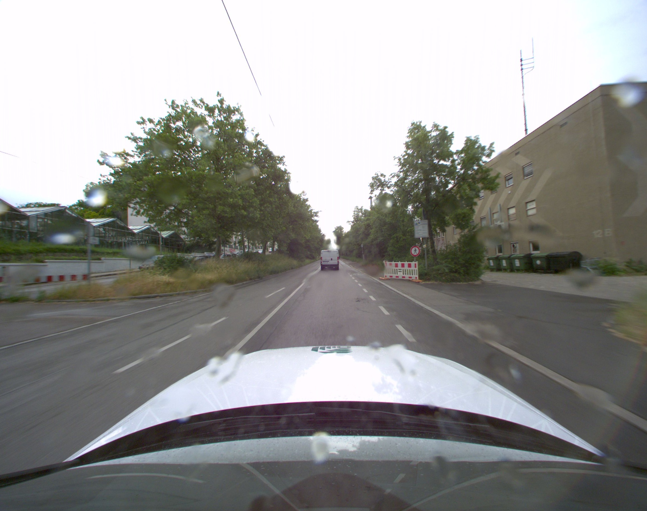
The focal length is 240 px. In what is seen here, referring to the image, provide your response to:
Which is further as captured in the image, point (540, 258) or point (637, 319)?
point (540, 258)

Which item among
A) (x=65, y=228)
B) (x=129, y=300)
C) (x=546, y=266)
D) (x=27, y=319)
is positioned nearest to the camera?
(x=27, y=319)

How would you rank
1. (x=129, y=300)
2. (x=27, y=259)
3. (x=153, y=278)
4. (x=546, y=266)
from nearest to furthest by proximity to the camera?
(x=129, y=300) < (x=153, y=278) < (x=546, y=266) < (x=27, y=259)

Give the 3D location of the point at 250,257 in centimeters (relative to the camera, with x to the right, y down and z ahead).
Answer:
(-754, 32, 2366)

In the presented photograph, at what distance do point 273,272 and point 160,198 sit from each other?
10.3 metres

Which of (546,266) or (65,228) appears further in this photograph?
(65,228)

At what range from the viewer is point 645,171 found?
1358cm

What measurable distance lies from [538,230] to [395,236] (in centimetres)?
1132

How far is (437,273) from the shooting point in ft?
42.9

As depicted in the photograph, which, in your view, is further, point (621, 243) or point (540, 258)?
point (540, 258)

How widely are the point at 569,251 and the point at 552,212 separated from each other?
3.42m

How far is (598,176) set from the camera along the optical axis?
14.2 metres

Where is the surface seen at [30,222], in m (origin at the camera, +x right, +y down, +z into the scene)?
(-27.53, -2.90, 22.41)

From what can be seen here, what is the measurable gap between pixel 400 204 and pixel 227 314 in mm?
11231

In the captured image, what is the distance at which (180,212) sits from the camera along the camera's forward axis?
19.1m

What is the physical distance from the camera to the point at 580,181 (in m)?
15.3

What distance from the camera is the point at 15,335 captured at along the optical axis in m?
5.36

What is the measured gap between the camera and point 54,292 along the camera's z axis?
9.55 m

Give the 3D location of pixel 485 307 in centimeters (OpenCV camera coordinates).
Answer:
(421, 140, 645)

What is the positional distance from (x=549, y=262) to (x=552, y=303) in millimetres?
13542

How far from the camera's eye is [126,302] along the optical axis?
31.1ft

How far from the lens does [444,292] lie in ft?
30.9

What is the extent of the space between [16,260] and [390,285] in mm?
26830
